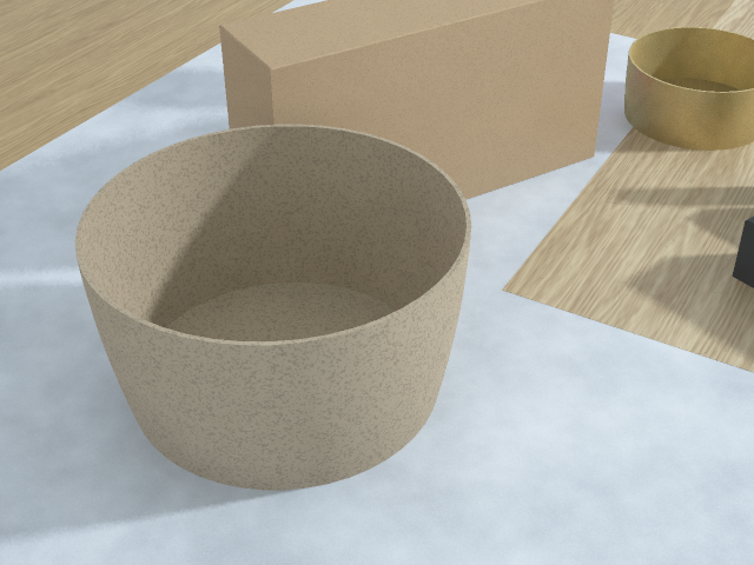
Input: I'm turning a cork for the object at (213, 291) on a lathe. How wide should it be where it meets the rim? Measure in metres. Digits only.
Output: 0.19
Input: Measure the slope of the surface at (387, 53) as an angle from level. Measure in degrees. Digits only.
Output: 90
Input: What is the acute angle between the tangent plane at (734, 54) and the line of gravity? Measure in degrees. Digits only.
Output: 2
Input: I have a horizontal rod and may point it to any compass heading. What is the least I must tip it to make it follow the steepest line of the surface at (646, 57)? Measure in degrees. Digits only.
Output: 88
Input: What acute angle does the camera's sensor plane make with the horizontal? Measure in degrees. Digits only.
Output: 53
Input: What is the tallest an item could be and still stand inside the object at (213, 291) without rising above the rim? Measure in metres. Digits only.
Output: 0.10
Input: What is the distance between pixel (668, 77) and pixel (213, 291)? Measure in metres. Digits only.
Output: 0.42
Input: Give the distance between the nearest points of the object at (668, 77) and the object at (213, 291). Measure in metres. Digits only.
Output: 0.26
